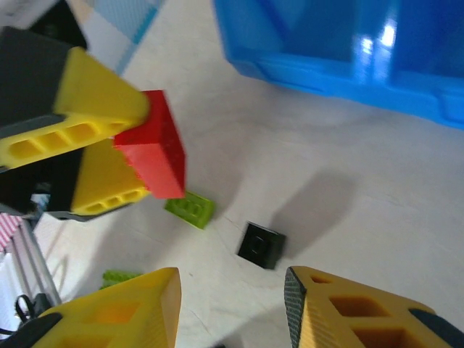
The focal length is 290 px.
(1) Which sideways move, left or right, lines the gripper up with the black cube at (262, 248)?
Solution: right
(2) With respect to the studded lime brick at (196, 209), where is the red lego at (152, 148) in depth from the camera: farther or closer?
Solution: closer
(3) Keeping the gripper fixed, which way in the image must the red lego at (152, 148) be moved to line up with it: left or right?
Solution: right
(4) Is the gripper's fingertip position past the black cube at (262, 248) after moving 5cm forward?
Solution: no
(5) If the red lego at (152, 148) stays put, which way does the blue bin at (382, 54) go to reach it, right or left?
Solution: left
(6) Looking at the picture, is the studded lime brick at (196, 209) to the right or to the left of the fingertips?
Solution: left
(7) With the blue bin at (382, 54) as the destination, does the studded lime brick at (196, 209) travel closer to the camera or farther from the camera?
Solution: closer
